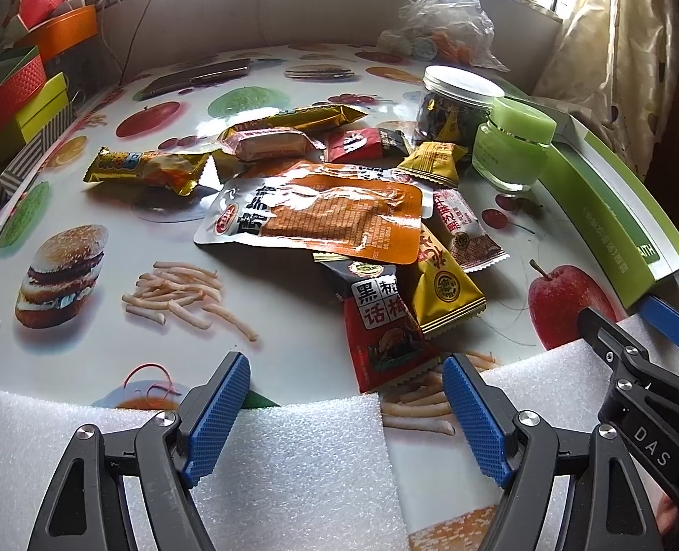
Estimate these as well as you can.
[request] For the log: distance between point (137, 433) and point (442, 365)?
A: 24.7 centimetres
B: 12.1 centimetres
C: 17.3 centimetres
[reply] B
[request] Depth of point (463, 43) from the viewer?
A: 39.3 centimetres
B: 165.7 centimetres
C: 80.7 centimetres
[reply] A
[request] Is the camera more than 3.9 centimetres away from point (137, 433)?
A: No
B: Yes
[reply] B
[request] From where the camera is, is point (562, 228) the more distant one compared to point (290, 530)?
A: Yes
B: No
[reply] A
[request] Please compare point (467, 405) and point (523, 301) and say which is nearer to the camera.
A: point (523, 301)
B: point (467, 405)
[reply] B
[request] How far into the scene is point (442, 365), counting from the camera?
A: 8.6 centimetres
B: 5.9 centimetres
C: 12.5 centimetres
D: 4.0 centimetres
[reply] C
